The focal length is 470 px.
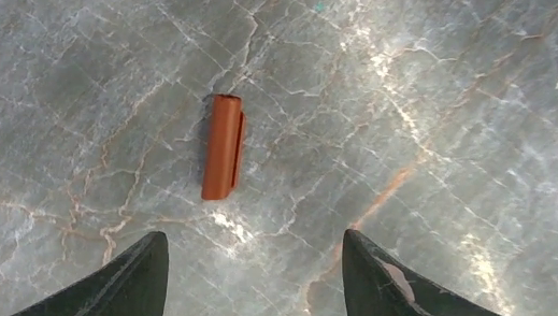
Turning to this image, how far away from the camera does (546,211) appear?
9.30 inches

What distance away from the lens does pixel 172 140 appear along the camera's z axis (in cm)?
18.6

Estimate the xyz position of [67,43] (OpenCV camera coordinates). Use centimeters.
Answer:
(-7.7, -4.2, 16.8)

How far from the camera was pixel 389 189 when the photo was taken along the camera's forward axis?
213mm

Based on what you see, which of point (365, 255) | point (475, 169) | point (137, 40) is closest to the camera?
point (365, 255)

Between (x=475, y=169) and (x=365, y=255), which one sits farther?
(x=475, y=169)

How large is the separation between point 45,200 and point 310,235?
11.3cm

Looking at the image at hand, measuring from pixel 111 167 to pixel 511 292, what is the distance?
21.1 cm

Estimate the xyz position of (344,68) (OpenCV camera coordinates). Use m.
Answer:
(0.027, -0.037, 0.194)

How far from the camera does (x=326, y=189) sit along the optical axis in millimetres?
206

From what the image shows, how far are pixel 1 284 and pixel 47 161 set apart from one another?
0.058 meters

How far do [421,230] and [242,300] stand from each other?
92 millimetres

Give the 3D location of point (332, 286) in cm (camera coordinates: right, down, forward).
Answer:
(2.6, 6.2, 22.1)

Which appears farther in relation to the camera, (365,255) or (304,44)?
(304,44)

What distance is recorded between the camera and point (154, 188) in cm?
19.0

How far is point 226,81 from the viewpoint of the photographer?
185 mm

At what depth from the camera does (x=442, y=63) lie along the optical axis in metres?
0.203

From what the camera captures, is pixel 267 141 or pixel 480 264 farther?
pixel 480 264

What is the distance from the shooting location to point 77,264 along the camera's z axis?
191 mm

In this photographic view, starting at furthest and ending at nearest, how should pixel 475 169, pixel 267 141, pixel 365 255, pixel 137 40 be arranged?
pixel 475 169, pixel 267 141, pixel 137 40, pixel 365 255

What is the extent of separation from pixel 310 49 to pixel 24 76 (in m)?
0.109

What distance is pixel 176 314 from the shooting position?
0.207 metres

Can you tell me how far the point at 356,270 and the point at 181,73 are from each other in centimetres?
10.2
